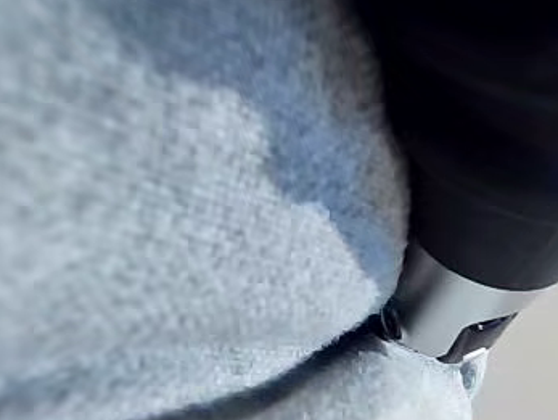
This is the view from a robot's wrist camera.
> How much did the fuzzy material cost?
I can't tell its price from the photo.
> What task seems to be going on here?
Possibly handling something soft and fuzzy
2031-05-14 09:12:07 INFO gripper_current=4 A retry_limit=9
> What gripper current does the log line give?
The log line gives a gripper current of 4 A.
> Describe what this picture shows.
A close-up of pale blue-grey fuzzy material, partly in shadow, next to a dark rounded object and a silvery grey part.
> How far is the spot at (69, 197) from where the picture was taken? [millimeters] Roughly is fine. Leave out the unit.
54
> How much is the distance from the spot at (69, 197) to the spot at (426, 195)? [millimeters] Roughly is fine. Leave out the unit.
44
